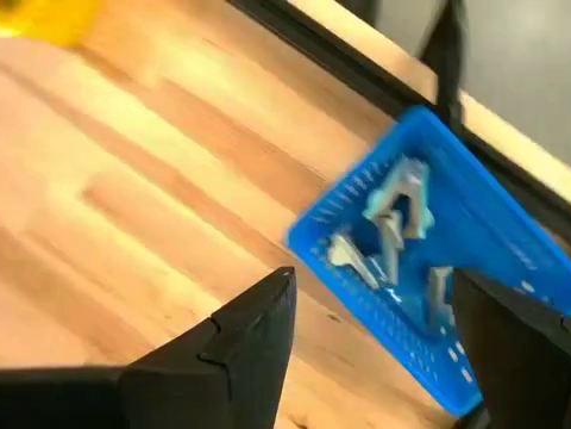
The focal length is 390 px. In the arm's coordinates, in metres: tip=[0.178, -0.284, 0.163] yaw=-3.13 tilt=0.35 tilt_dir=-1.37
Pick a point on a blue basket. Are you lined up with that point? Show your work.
Blue basket: pixel (526, 268)
Going straight down, the gripper lands at: (373, 237)
Gap right in the image: about 0.106 m
Gap up in the image: about -0.020 m
Image right, in the arm's axes = (cos(yaw), sin(yaw)) = (cos(-3.13), sin(-3.13)) = (-1.000, -0.012)
Image up, in the arm's axes = (-sin(yaw), cos(yaw)) = (0.012, -1.000)
Move = gap right * image right + gap up * image up = 0.106 * (-1.000, -0.012) + (-0.020) * (0.012, -1.000) = (-0.106, 0.019) m
New position = tip + move = (0.178, -0.284) + (-0.106, 0.019) = (0.072, -0.265) m
Distance to move = sqrt((-0.106)^2 + 0.019^2) = 0.108 m
Lined up (within 0.02 m)? 0.108 >= 0.02, so no
